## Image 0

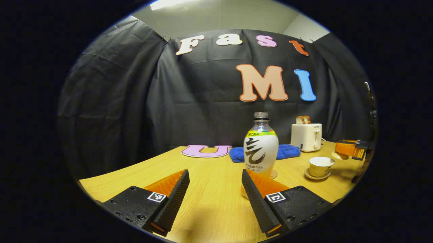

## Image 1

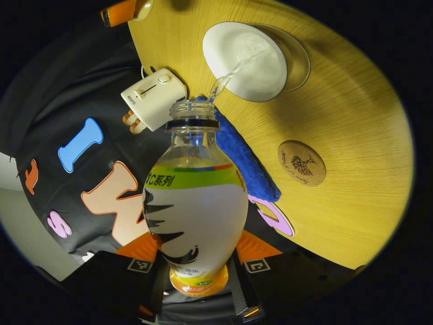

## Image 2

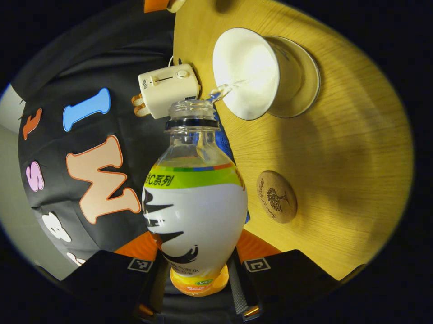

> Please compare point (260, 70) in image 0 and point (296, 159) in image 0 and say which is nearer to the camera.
point (296, 159) in image 0
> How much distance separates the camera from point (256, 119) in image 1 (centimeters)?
22.7 cm
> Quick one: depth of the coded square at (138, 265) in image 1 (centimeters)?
5.2 cm
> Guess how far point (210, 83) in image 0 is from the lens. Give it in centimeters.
70.6 cm
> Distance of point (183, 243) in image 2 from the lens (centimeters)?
6.7 cm
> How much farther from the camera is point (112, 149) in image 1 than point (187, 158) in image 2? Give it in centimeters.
39.8 cm
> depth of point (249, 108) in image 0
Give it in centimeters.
67.2 cm
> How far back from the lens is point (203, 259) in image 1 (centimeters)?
6.8 cm
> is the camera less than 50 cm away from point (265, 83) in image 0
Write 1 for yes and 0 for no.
0
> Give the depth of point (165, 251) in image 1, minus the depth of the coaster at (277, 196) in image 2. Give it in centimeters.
-13.2 cm
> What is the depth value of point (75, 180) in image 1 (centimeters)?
40.4 cm
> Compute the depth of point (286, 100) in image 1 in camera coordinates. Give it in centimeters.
15.4 cm
